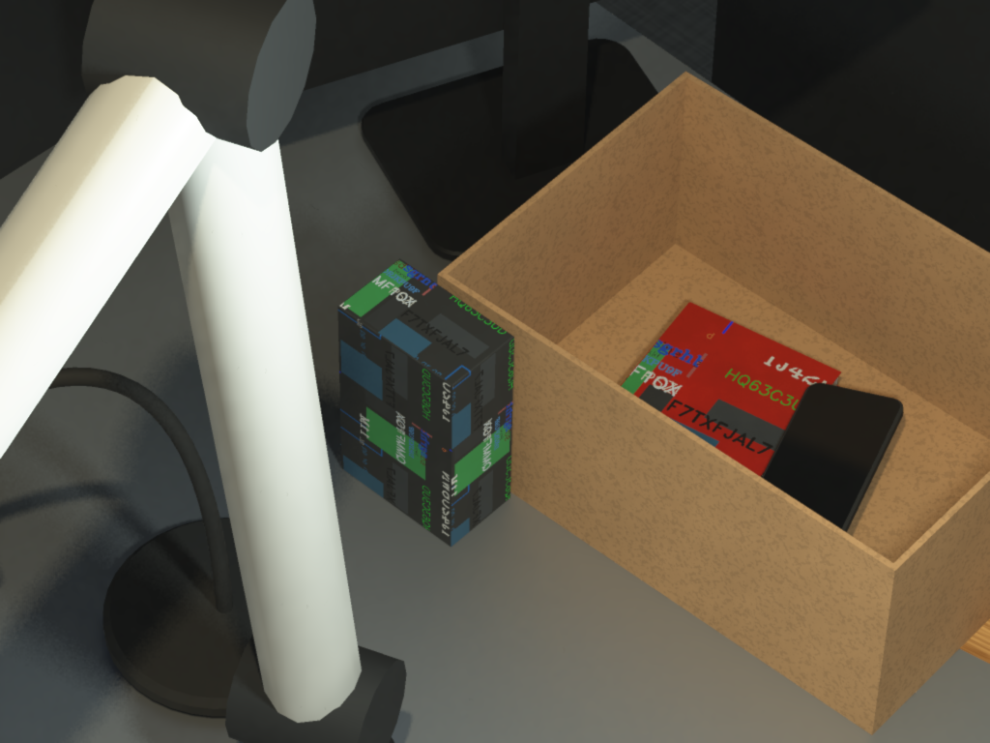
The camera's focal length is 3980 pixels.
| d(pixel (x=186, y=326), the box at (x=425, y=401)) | 29 centimetres |
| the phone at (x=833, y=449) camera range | 272 centimetres |
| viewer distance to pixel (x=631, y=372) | 279 centimetres |
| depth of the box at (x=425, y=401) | 262 centimetres |
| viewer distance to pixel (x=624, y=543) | 267 centimetres |
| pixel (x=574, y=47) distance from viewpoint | 285 centimetres |
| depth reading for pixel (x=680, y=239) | 288 centimetres |
